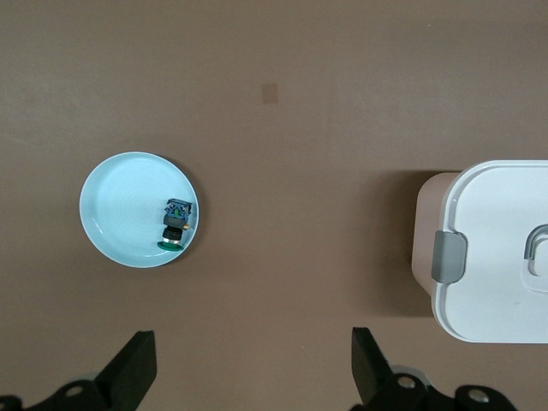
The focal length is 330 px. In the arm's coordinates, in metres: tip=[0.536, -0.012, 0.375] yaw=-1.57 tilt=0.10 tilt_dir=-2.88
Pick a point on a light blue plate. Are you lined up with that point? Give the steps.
Light blue plate: at (126, 193)
Where the gripper would land: (264, 205)
Gap right in the picture ≈ -0.220 m
Gap up in the picture ≈ 0.025 m
Picture right, in the arm's axes = (cos(yaw), sin(yaw)) = (cos(-1.57), sin(-1.57)) = (0.001, -1.000)
Picture up, in the arm's axes = (-sin(yaw), cos(yaw)) = (1.000, 0.001)
Move = gap right · picture right + gap up · picture up = -0.220 · (0.001, -1.000) + 0.025 · (1.000, 0.001) = (0.025, 0.220) m
Target = tip + move = (0.536, -0.012) + (0.025, 0.220) = (0.561, 0.208) m
Length of the move = √(0.025² + 0.220²) = 0.221 m
Lined up (within 0.02 m)? 0.221 ≥ 0.02, so no
